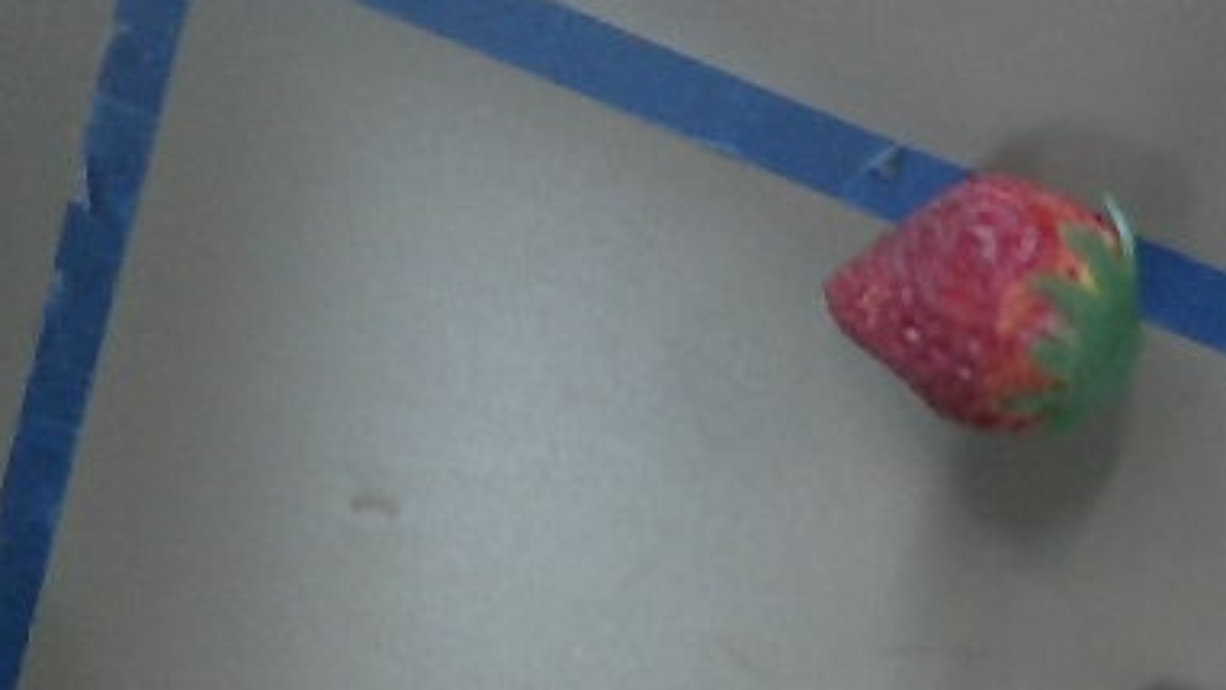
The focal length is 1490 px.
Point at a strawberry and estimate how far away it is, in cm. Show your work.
Pixel: (993, 296)
Opposite edges: (930, 203), (1089, 412)
Size in the image = √((1089 − 930)² + (412 − 203)²) = 263 px
Real size ≈ 3.2 cm
Depth = focal length × real size / size in the image = 1490 × 3.2 / 263 = 18.1 cm
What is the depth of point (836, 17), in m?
0.19
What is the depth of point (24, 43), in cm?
20.4
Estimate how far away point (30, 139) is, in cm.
20.8
